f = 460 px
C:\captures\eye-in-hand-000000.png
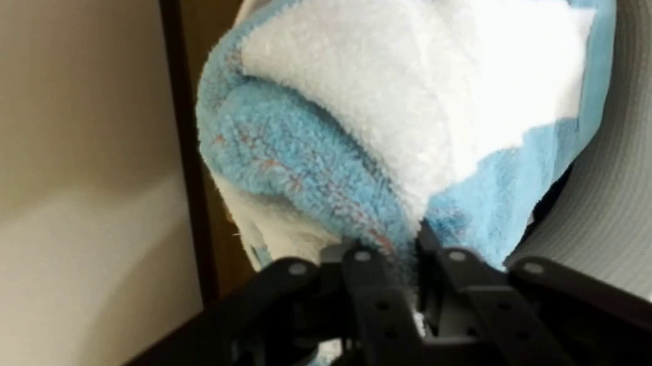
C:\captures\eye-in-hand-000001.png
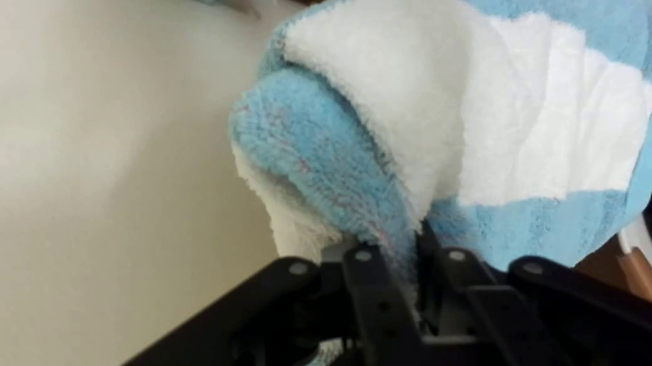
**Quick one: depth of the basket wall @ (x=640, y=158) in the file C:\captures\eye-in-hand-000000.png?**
434mm

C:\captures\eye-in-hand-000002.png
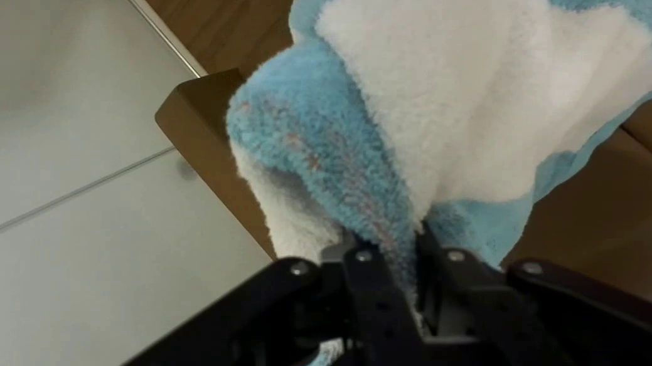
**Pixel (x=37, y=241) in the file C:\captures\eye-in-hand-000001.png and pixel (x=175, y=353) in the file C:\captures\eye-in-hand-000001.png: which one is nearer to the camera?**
pixel (x=175, y=353) in the file C:\captures\eye-in-hand-000001.png

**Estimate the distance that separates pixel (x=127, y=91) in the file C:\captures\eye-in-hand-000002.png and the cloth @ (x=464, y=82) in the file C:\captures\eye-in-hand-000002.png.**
1456mm

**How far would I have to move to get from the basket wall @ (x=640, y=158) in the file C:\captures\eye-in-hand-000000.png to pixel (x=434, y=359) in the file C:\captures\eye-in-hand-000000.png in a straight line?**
438mm

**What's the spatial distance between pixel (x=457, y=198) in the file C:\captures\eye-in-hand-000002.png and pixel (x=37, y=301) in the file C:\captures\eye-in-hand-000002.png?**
1047mm

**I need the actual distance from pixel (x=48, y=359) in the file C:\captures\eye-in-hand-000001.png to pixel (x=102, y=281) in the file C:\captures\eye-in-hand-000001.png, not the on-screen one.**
54mm

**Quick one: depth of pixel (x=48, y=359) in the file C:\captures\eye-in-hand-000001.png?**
263mm

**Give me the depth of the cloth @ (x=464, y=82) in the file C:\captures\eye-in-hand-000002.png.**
149mm

